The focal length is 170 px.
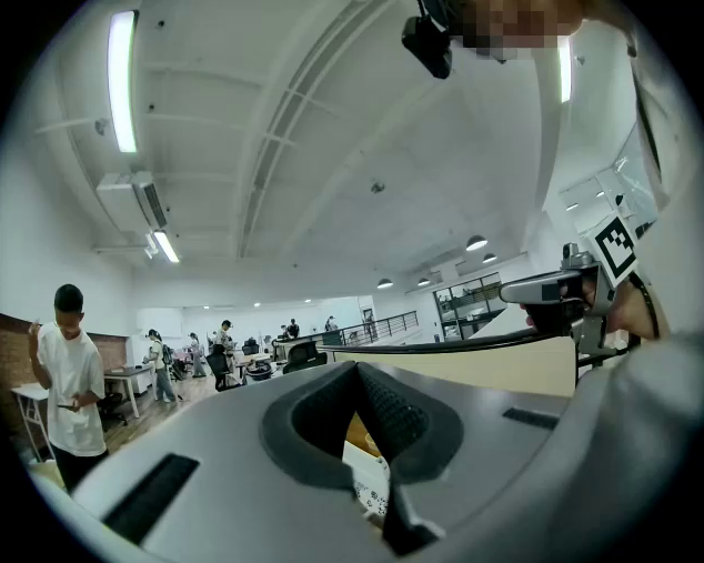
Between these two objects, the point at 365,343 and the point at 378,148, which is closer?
the point at 378,148

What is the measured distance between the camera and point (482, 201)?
124.05 inches

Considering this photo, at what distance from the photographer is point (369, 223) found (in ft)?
12.47

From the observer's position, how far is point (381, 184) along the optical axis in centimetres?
201.7

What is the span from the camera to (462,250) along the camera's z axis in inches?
209.16

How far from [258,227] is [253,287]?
1.67 metres

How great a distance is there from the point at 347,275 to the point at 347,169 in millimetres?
3432

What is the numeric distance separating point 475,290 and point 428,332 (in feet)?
8.38

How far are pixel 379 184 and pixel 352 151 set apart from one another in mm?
760

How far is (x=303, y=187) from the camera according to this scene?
2.59m

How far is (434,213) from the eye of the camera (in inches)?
141.95

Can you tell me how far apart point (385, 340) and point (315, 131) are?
20.721ft

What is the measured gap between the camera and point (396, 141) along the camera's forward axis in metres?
1.98

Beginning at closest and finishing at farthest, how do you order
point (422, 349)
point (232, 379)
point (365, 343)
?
point (422, 349)
point (232, 379)
point (365, 343)

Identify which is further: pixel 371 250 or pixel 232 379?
pixel 371 250

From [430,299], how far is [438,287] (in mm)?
640

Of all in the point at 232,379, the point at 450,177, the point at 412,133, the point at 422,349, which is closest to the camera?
the point at 422,349

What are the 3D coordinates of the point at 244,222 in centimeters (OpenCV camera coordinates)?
(-199.5, -109.3, 271.2)

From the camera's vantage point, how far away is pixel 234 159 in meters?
1.67

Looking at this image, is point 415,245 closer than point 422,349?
No

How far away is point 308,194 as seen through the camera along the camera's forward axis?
9.165ft

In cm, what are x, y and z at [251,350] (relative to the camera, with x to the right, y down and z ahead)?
(-268.7, 184.9, 391.5)

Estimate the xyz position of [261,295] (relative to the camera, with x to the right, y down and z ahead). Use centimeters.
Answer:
(-240.3, 38.7, 412.8)
